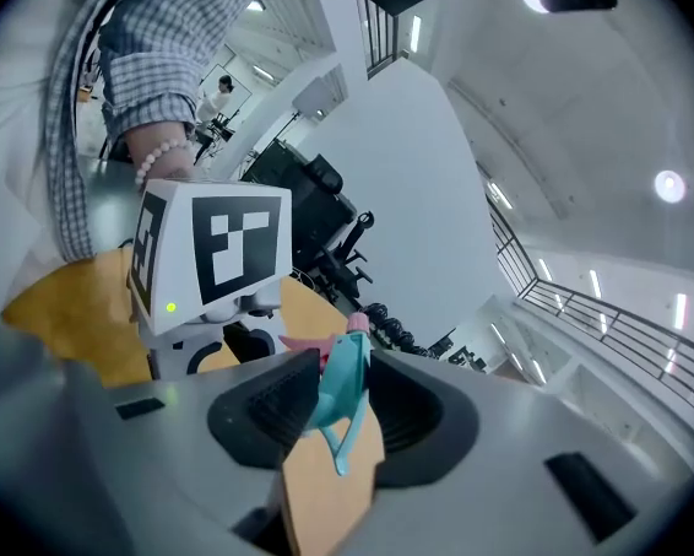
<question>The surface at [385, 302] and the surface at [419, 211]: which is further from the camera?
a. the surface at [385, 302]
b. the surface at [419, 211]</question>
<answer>a.</answer>
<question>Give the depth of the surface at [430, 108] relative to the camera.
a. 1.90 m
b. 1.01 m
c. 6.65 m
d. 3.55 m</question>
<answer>a.</answer>
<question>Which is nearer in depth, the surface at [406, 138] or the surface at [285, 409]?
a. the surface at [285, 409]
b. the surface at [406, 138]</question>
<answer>a.</answer>
